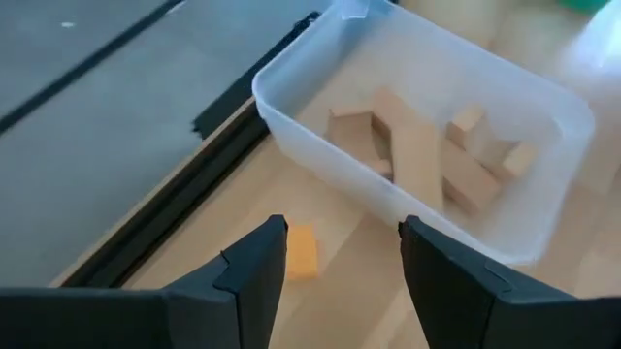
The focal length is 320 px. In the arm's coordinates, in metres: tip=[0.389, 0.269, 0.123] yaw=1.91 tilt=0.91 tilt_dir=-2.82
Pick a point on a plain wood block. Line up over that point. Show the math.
Plain wood block: at (471, 184)
Where the gripper would land: (325, 299)
Gap right in the image ~ 0.106 m
Gap up in the image ~ 0.076 m
Image right, in the arm's axes = (cos(yaw), sin(yaw)) = (cos(1.91), sin(1.91)) = (-0.333, 0.943)
Image up, in the arm's axes = (-sin(yaw), cos(yaw)) = (-0.943, -0.333)
Move = gap right * image right + gap up * image up = 0.106 * (-0.333, 0.943) + 0.076 * (-0.943, -0.333) = (-0.107, 0.075) m
New position = tip + move = (0.389, 0.269) + (-0.107, 0.075) = (0.282, 0.344) m
Length of the move = sqrt((-0.107)**2 + 0.075**2) = 0.131 m
Lined up already (within 0.02 m)? 0.131 >= 0.02, so no
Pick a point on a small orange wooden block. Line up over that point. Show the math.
Small orange wooden block: at (303, 266)
Where the gripper would land: (325, 299)
Gap right in the image ~ -0.015 m
Gap up in the image ~ 0.016 m
Image right, in the arm's axes = (cos(yaw), sin(yaw)) = (cos(1.91), sin(1.91)) = (-0.333, 0.943)
Image up, in the arm's axes = (-sin(yaw), cos(yaw)) = (-0.943, -0.333)
Move = gap right * image right + gap up * image up = -0.015 * (-0.333, 0.943) + 0.016 * (-0.943, -0.333) = (-0.010, -0.019) m
New position = tip + move = (0.389, 0.269) + (-0.010, -0.019) = (0.379, 0.250) m
Length of the move = sqrt((-0.010)**2 + (-0.019)**2) = 0.021 m
Lined up already (within 0.02 m)? 0.021 >= 0.02, so no
